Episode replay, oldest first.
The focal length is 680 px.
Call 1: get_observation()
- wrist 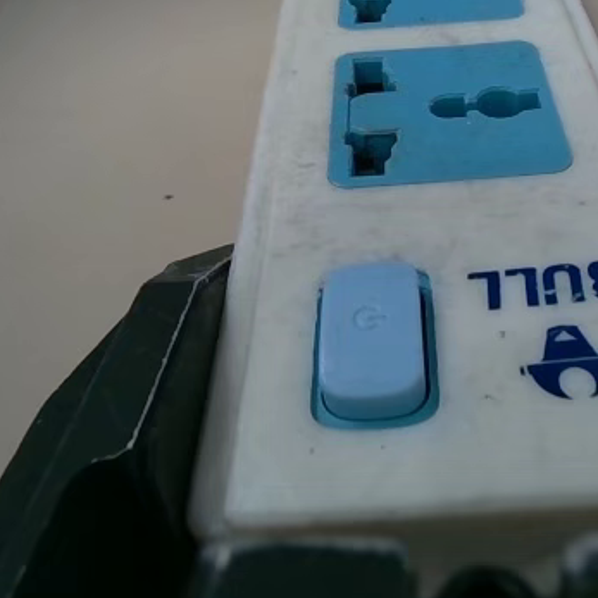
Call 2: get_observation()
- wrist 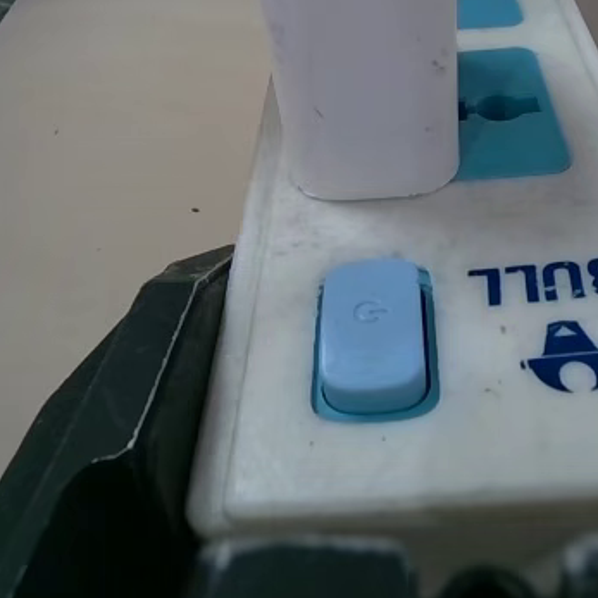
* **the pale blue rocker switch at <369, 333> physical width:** 10 mm
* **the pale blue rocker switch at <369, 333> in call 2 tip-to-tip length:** 16 mm
